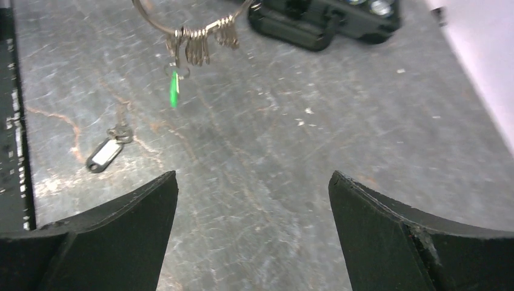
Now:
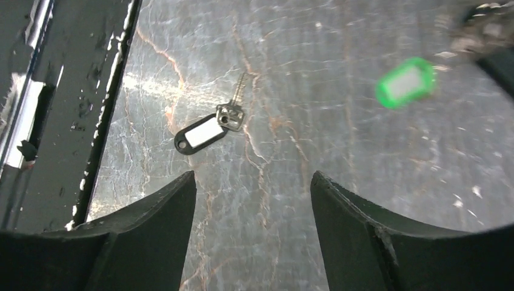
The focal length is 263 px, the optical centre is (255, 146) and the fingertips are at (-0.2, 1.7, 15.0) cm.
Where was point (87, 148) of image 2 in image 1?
[20, 200]
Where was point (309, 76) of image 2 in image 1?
[165, 88]
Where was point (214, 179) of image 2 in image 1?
[127, 179]
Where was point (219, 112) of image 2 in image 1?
[111, 135]
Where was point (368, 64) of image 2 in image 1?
[202, 65]
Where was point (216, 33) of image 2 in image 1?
[88, 87]
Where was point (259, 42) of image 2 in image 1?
[122, 81]
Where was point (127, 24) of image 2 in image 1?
[17, 107]
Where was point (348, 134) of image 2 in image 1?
[208, 112]
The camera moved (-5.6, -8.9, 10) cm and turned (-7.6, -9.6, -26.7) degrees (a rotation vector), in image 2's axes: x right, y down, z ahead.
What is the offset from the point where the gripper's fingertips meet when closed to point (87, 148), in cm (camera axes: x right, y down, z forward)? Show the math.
Match in image 1: (20, 200)
Lens distortion: small
Corrected for the turn = (20, 200) rotated by (7.6, 9.6, 26.7) degrees = (95, 73)
Parallax in y = 73 - 148 = -75 px
Pixels from centre = 73 - 146 = -73 px
Depth = (focal length * move down - pixels from centre * move ahead) / parallax = (263 * (-8.9) - (-73) * 10) / (-75) = (-2340.7 - (-730)) / (-75) = -1610.7 / (-75) = 21.5 cm
Right of the camera ~ -13.9 cm
Down from the camera ~ 0.2 cm
Offset = (right, down, depth) - fingertips = (-13.9, 0.2, 21.5) - (-0.2, 1.7, 15.0) = (-13.7, -1.5, 6.5) cm
If I closed now, would that point be between the fingertips? no
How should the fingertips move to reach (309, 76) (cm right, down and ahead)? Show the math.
Match in image 1: (165, 88)
Lens distortion: small
Corrected for the turn = (165, 88) rotated by (7.6, 9.6, 26.7) degrees = (251, 29)
Parallax in x = 251 - 309 = -58 px
Pixels from centre = 251 - 255 = -4 px
Depth = (focal length * move right - pixels from centre * move ahead) / parallax = (263 * (-5.6) - (-4) * 10) / (-58) = (-1472.8 - (-40)) / (-58) = -1432.8 / (-58) = 24.7 cm
Right of the camera = (x - centre x) * depth / focal length = (309 - 255) * 24.7 / 263 = 5.1 cm
Down from the camera = (y - centre y) * depth / focal length = (76 - 146) * 24.7 / 263 = -6.6 cm
Offset = (right, down, depth) - fingertips = (5.1, -6.6, 24.7) - (-0.2, 1.7, 15.0) = (5.3, -8.3, 9.7) cm
If I closed now, would that point be between the fingertips? no
